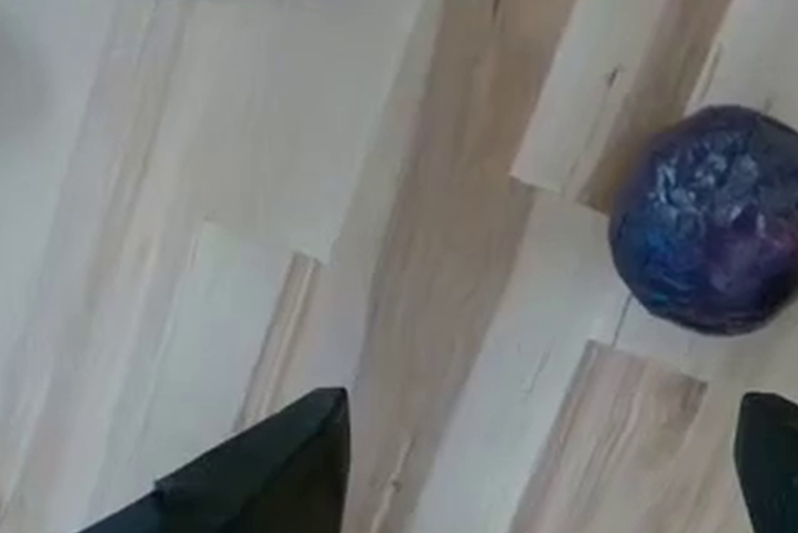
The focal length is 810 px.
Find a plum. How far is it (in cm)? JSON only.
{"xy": [729, 218], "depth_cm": 20.8}
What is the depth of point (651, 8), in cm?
24.7
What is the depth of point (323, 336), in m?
0.266
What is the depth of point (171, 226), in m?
0.259
